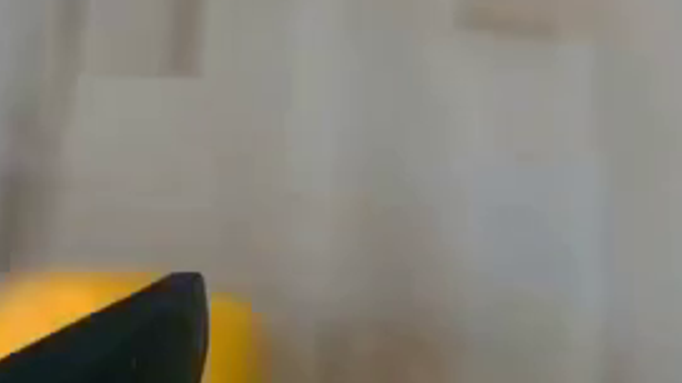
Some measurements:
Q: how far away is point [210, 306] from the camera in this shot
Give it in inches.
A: approx. 9.1 inches
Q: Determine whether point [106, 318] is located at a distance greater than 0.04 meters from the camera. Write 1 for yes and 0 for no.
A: 1
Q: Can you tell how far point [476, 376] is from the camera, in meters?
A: approx. 0.243 meters
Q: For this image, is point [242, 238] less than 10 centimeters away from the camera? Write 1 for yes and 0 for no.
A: 0
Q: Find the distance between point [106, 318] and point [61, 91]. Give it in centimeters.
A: approx. 20.8 centimeters
